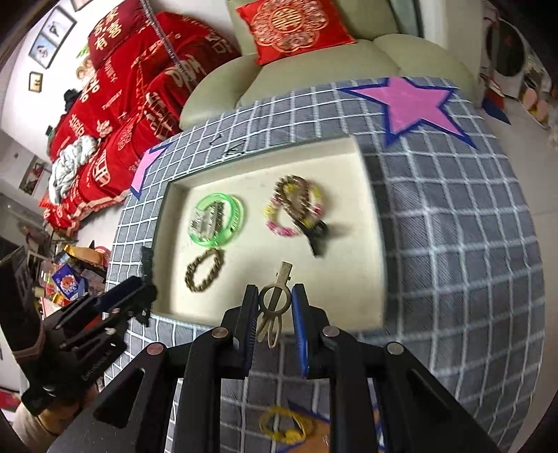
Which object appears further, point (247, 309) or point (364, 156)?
point (364, 156)

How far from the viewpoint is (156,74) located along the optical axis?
0.65m

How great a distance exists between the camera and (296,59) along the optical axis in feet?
1.89

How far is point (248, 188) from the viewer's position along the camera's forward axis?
0.28 meters

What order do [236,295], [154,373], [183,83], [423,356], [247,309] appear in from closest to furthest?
1. [154,373]
2. [247,309]
3. [423,356]
4. [236,295]
5. [183,83]

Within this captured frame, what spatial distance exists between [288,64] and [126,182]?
1178 mm

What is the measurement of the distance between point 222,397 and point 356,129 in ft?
1.27

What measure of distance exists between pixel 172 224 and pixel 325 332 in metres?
0.30

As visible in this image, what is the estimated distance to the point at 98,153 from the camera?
1132 millimetres

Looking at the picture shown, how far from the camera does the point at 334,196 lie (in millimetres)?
234

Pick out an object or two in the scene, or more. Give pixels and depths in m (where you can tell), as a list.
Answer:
- brown chain bracelet (204,269)
- green bangle (216,221)
- yellow bracelet (286,427)
- beige hair clip (273,299): 0.127 m

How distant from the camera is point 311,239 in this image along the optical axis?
216 mm

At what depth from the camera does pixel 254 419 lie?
0.583 ft

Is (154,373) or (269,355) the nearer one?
(154,373)

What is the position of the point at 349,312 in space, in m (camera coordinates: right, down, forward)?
(0.073, 0.071, 0.188)

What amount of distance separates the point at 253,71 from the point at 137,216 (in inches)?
26.98

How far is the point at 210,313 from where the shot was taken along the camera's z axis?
0.795 ft

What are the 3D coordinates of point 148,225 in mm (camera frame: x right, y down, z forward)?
(-236, -24, 355)
